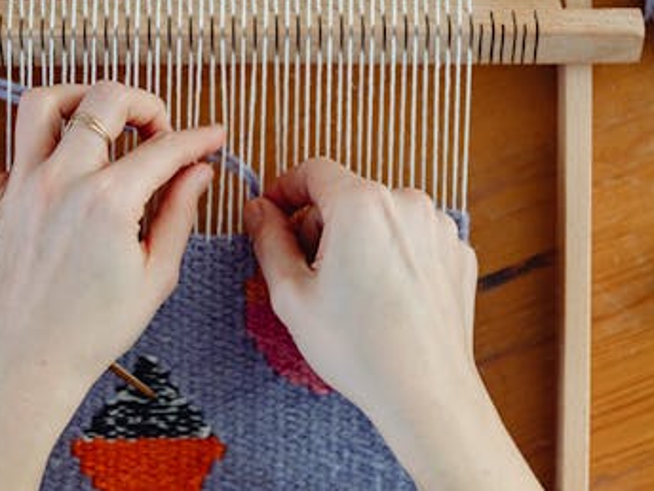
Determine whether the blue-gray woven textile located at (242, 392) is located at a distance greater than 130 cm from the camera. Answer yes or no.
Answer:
No.
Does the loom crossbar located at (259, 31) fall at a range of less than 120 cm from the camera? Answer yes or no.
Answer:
Yes.
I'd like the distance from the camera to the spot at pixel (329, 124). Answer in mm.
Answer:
823 mm.
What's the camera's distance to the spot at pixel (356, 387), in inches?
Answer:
27.9 in.
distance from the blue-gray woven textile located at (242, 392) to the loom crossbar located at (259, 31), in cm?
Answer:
16.2 cm.
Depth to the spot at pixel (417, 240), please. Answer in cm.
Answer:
71.7 cm.
